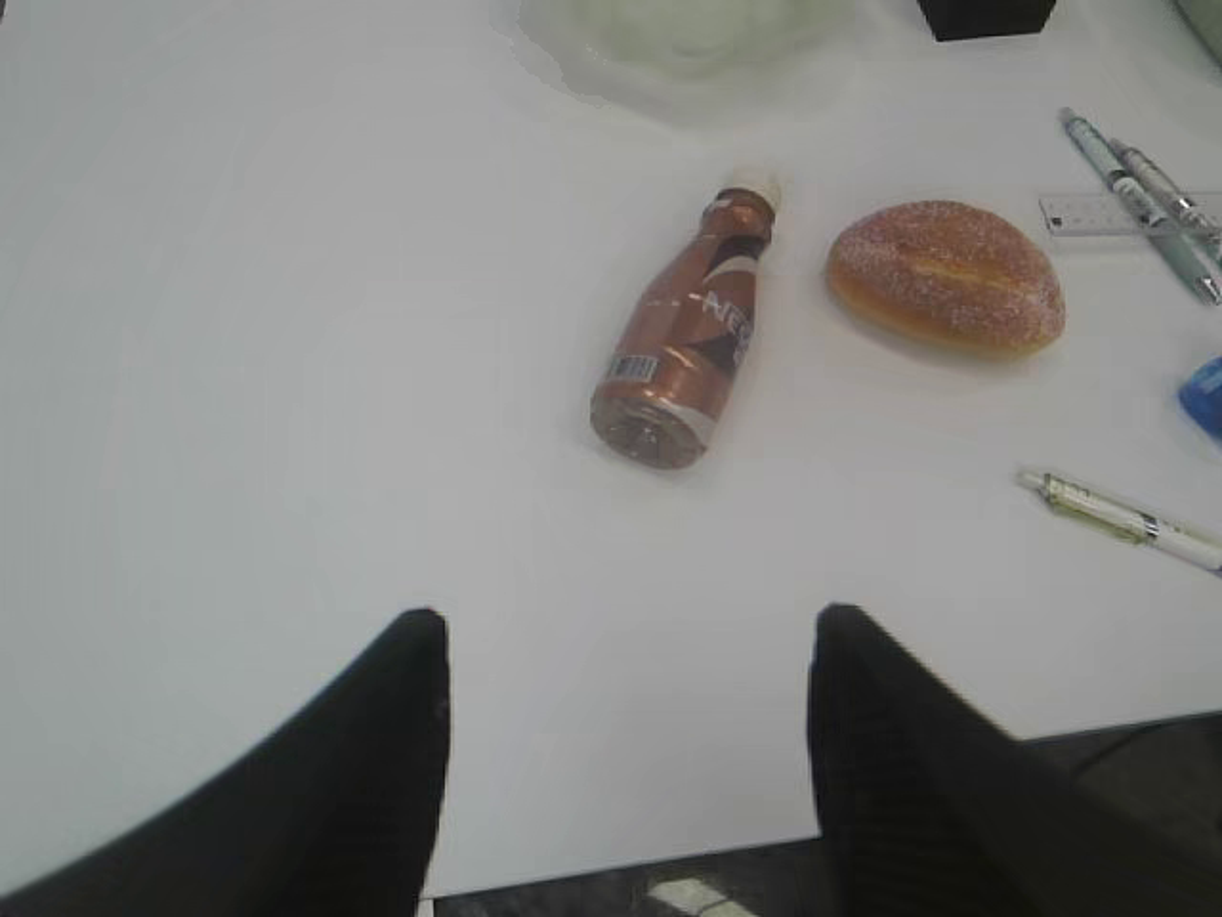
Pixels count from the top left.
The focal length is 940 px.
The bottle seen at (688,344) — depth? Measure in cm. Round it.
42
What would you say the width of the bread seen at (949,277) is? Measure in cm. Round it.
7
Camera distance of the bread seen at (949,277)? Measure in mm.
442
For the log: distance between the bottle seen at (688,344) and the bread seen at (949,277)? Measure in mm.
131
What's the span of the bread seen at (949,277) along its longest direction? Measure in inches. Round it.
5
